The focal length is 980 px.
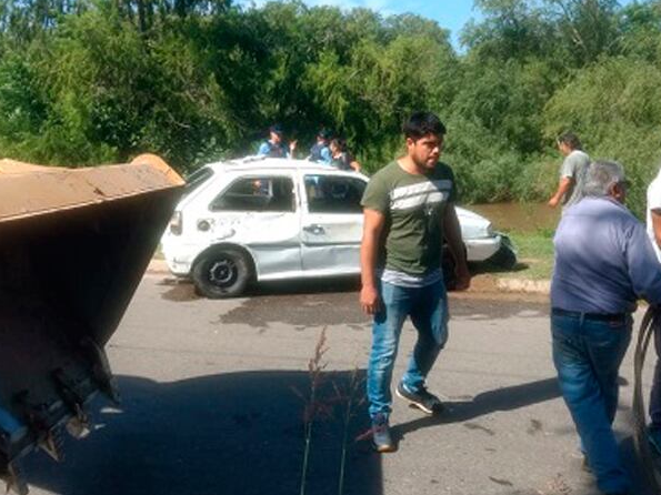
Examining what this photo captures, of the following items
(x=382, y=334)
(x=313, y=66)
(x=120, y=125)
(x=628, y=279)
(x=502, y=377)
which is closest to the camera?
(x=628, y=279)

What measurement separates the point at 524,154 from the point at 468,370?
81.5ft

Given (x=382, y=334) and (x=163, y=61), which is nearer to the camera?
(x=382, y=334)

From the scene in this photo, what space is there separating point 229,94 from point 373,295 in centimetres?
1765

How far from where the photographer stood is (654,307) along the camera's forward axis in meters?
4.51

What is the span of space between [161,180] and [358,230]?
5847mm

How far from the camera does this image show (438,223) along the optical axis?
17.9 feet

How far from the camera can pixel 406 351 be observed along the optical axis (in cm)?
761

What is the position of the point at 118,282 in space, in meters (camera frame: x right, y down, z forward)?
(-1.07, 0.18, 4.97)

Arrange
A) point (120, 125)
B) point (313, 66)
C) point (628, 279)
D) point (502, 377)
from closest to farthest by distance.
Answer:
point (628, 279) < point (502, 377) < point (120, 125) < point (313, 66)

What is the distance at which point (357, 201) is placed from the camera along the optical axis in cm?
1043

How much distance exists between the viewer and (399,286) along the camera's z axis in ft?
17.6

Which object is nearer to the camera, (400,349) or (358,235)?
(400,349)

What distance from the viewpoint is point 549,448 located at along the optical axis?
17.7 feet

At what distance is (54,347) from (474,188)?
23.1 m

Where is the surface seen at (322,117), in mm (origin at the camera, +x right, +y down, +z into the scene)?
(-206, -3471, 26042)

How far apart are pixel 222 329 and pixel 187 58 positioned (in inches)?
548

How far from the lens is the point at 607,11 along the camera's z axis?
40.1 meters

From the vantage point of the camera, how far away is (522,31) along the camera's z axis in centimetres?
3919

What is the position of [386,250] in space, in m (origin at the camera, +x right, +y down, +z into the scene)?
(0.31, 0.02, 5.44)

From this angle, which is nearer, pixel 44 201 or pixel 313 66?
pixel 44 201

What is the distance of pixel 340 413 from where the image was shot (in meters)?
6.07

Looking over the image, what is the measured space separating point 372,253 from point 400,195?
1.15 feet
